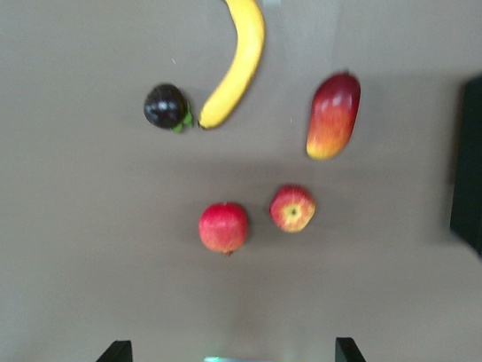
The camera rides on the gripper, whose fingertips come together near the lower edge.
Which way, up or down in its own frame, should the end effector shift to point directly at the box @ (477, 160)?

up

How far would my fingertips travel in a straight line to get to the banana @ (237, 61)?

15.9 inches

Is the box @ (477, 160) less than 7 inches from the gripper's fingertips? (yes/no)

no

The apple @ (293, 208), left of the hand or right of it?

right

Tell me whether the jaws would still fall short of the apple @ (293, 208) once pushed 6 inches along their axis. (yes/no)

yes

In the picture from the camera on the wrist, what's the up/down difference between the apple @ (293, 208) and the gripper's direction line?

1.8 inches up

